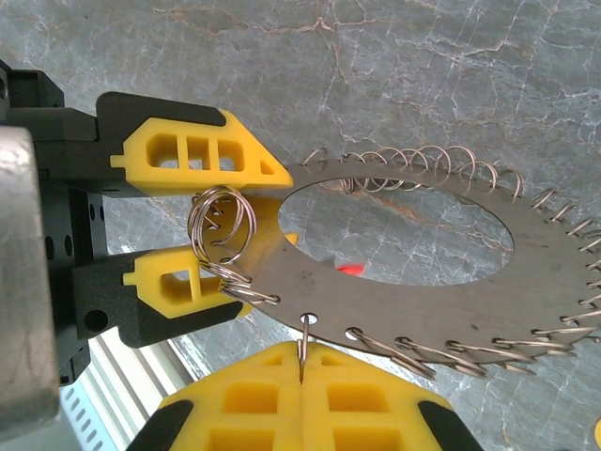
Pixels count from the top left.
### What's the camera's distance to point (425, 241) in millimetres? Leave out the unit.
198

### Out of point (106, 136) and point (167, 52), which one is the farther away?
point (167, 52)

### Okay, point (228, 96) versus point (316, 346): which one's closer to the camera?
point (316, 346)

### How far from the camera would you say point (456, 140) is in millimetres? Leave out the unit.
191

### From point (167, 52), how far is point (316, 346) in millimetres? Leave out the unit.
277

### Compute the depth of point (408, 116) in camera coordinates. [millimetres] Leave out the unit.
203

